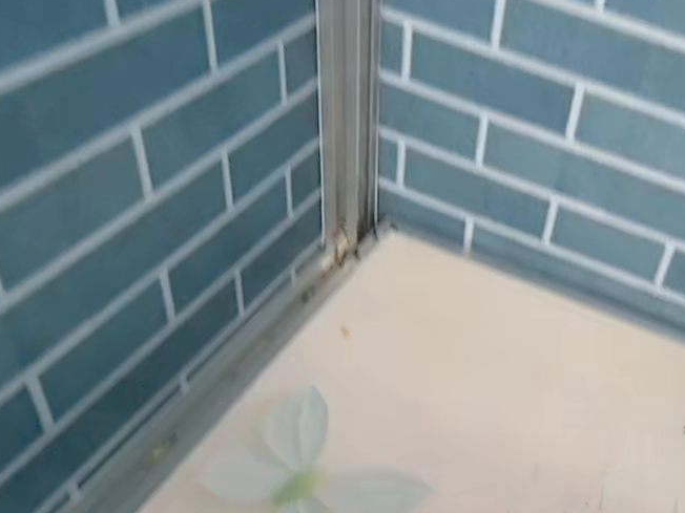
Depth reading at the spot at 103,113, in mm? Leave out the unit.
389
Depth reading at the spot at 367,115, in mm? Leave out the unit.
553
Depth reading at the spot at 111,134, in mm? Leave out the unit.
395
